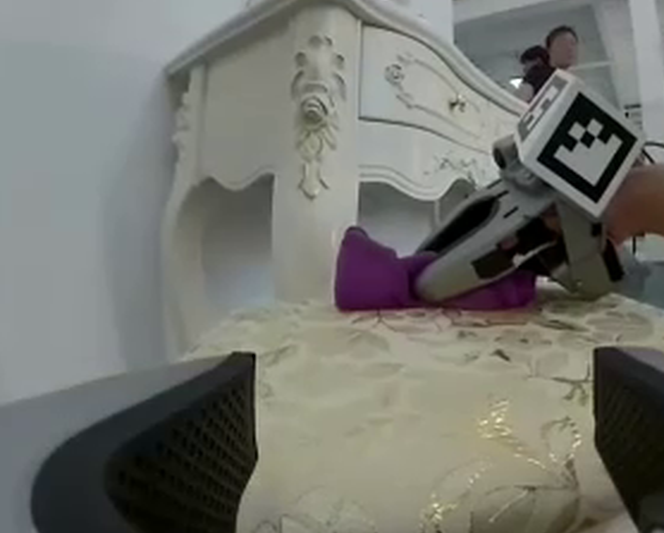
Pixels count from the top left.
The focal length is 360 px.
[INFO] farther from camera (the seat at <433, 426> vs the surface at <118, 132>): The surface at <118, 132>.
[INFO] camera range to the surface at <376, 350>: 20.2cm.
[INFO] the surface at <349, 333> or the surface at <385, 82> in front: The surface at <349, 333>.
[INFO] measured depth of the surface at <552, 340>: 18.3cm.
